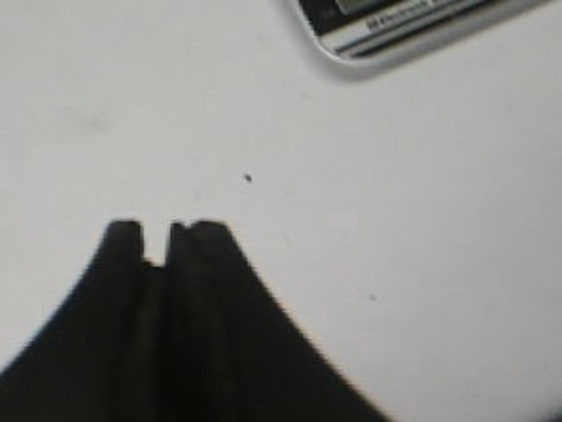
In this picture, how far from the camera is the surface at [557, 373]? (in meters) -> 0.371
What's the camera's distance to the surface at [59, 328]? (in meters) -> 0.094
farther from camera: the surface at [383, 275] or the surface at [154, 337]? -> surface at [383, 275]
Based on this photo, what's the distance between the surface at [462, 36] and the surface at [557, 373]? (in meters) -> 0.137
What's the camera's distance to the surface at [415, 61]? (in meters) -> 0.397
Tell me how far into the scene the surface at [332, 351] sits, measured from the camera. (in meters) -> 0.364
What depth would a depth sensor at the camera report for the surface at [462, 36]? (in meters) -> 0.398
